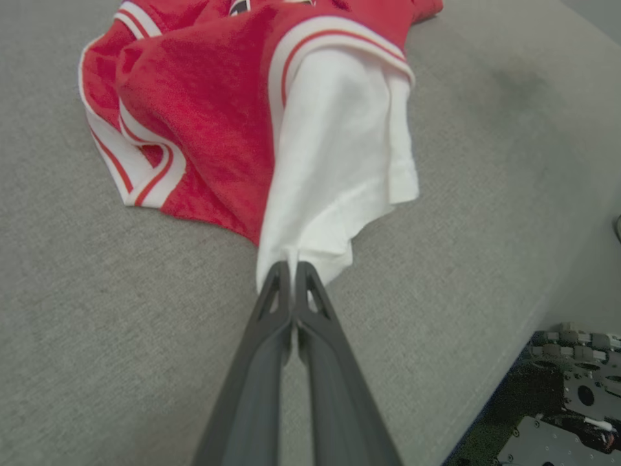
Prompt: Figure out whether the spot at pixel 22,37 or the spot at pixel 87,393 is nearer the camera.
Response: the spot at pixel 87,393

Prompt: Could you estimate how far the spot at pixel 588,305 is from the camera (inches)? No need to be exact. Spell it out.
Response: twenty-four inches

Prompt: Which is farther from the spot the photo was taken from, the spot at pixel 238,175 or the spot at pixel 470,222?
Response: the spot at pixel 470,222

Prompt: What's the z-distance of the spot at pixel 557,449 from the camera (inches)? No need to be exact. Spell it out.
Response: fourteen inches

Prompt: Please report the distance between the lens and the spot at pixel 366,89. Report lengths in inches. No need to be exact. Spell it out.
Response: five inches

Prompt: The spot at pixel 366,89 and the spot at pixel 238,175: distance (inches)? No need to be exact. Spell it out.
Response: three inches

